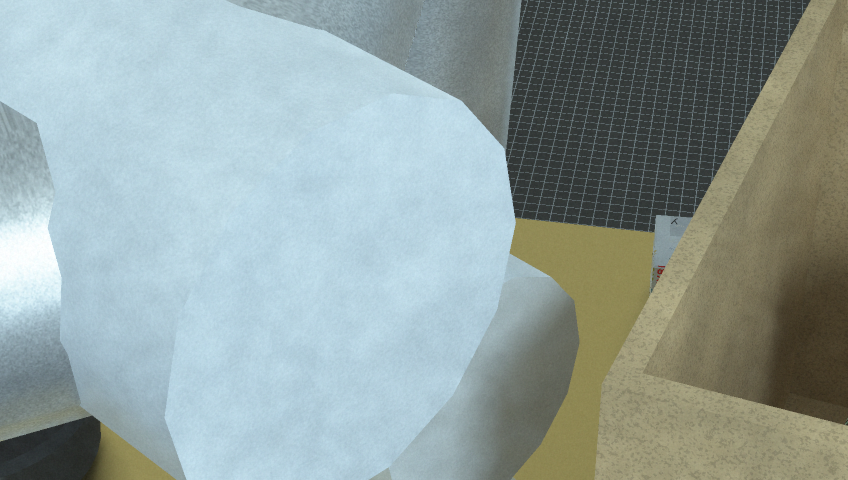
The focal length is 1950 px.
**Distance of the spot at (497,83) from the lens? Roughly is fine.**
Approximately 65 cm

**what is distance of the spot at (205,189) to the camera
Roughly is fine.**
Approximately 37 cm

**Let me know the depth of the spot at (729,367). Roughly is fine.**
Approximately 72 cm

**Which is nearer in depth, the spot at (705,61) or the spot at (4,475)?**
The spot at (4,475)

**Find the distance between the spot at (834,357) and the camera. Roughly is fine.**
Approximately 89 cm

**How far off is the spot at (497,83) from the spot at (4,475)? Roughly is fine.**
Approximately 30 cm

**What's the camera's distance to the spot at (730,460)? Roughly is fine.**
Approximately 56 cm

